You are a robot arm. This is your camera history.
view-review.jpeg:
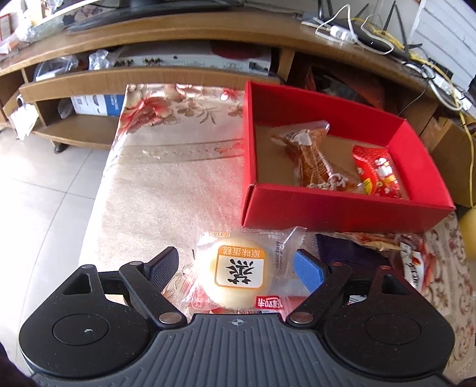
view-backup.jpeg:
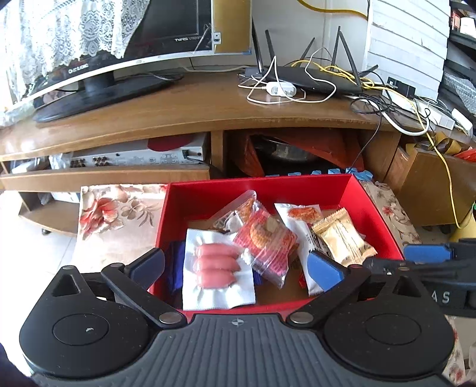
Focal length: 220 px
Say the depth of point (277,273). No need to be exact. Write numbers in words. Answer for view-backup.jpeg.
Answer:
twenty centimetres
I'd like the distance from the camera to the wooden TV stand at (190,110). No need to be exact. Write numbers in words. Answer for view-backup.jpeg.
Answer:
thirty-five centimetres
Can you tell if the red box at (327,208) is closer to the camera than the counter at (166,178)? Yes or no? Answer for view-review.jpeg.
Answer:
yes
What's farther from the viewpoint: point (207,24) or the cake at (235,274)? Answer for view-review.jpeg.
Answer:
point (207,24)
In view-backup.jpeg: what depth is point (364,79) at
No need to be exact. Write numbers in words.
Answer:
forty-six centimetres
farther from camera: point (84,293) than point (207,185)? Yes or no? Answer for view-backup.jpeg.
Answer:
no
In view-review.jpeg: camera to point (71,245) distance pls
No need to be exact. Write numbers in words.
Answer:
forty-four centimetres
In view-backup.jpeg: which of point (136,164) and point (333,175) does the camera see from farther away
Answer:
point (136,164)
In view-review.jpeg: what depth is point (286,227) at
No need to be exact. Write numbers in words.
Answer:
twenty-two centimetres
